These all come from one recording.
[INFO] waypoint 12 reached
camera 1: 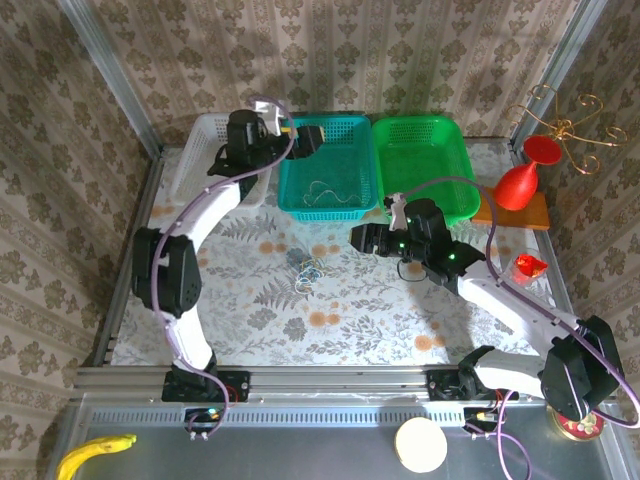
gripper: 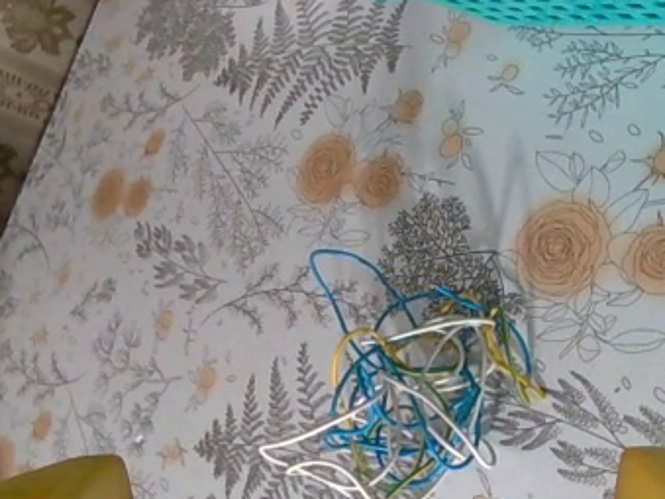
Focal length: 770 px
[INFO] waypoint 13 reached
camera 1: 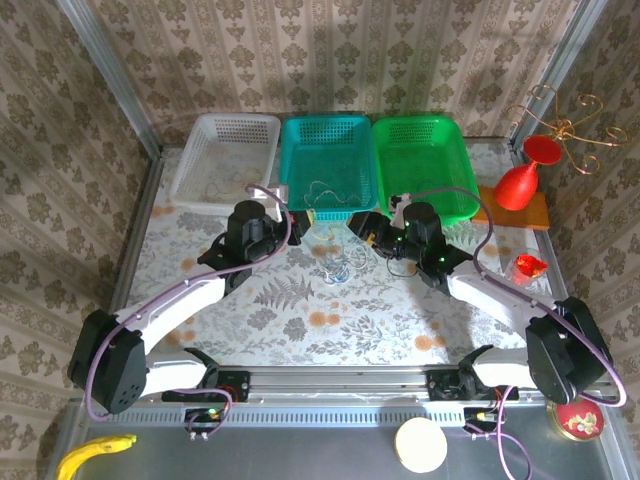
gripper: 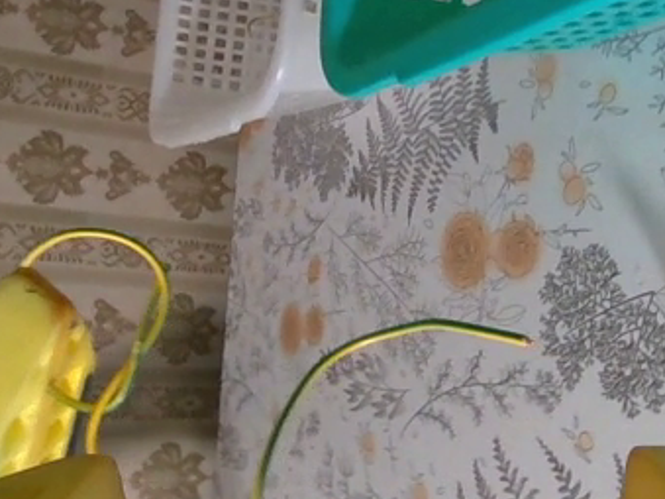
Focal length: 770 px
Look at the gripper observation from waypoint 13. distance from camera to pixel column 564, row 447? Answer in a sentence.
Pixel column 564, row 447 lies at roughly 31.6 cm from the camera.
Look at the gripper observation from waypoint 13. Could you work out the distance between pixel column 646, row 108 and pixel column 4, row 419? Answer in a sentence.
The distance of pixel column 646, row 108 from pixel column 4, row 419 is about 24.4 cm.
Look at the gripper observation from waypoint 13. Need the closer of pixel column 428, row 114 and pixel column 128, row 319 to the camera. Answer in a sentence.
Looking at pixel column 428, row 114 and pixel column 128, row 319, the camera sits closer to pixel column 428, row 114.
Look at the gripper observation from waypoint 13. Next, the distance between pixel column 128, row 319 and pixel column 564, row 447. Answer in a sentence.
A straight line from pixel column 128, row 319 to pixel column 564, row 447 would be 51.1 cm long.
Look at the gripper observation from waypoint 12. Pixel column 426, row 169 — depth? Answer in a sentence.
Pixel column 426, row 169 has a depth from the camera of 35.9 cm.
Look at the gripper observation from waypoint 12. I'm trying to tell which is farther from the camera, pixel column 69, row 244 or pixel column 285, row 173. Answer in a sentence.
Between pixel column 69, row 244 and pixel column 285, row 173, the one lying at greater depth is pixel column 69, row 244.
